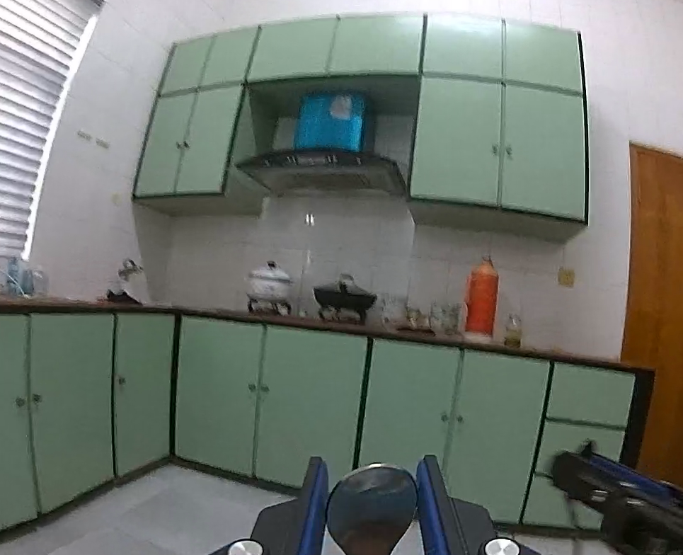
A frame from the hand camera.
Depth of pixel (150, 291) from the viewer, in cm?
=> 250.4 cm
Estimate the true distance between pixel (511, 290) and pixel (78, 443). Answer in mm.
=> 2093 mm
